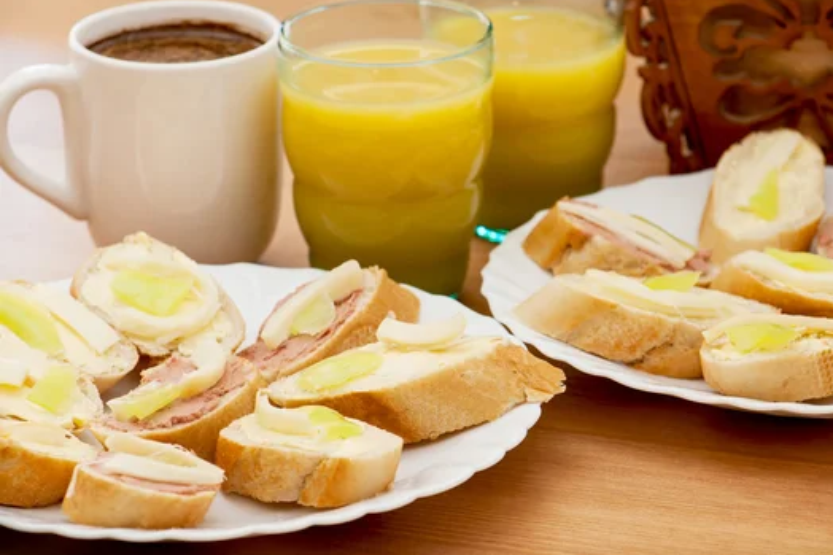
(1) Which is farther out, the open-faced sandwich at pixel column 423, row 379 or the cheese slice at pixel column 635, row 231?
Solution: cheese slice
(2) Which is farther out, the spot at pixel column 13, row 460 or the spot at pixel column 425, row 26?
Solution: spot at pixel column 425, row 26
(3) Which is farther out, the spot at pixel column 164, row 355 or the spot at pixel column 709, row 73?
Solution: spot at pixel column 709, row 73
(4) Depth to the orange juice at pixel column 390, row 158, please. Answer in centimeters. Just the number.
Solution: 79.8
(5) Can you tell how far the glass of orange juice at pixel column 541, row 62 is from the camera, in centimeters? Just the number.
Solution: 85.8
(6) what's the real distance the open-faced sandwich at pixel column 423, row 379 to the glass of orange juice at pixel column 541, row 62
Answer in centimeters. Just the number.
Solution: 19.9
